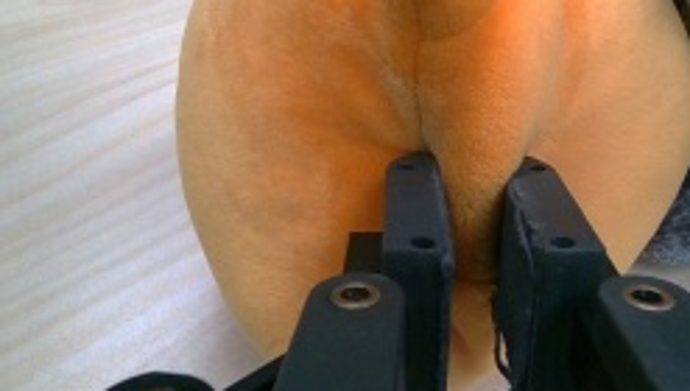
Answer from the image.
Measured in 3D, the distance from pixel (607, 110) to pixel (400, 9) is 46 mm.
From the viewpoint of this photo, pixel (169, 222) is 194 mm away.
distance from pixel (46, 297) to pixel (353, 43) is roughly 128 mm
